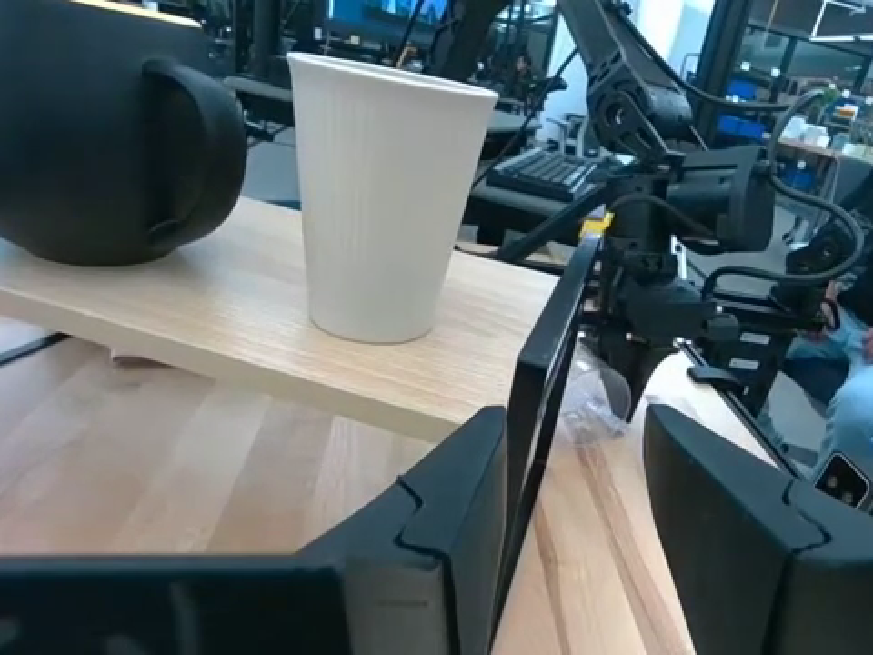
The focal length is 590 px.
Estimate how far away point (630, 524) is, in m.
0.403
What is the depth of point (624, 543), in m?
0.384
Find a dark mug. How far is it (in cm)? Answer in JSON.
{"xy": [93, 130], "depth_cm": 22.0}
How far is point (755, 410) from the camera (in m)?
0.924
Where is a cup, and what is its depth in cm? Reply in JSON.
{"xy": [393, 124], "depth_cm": 20.4}
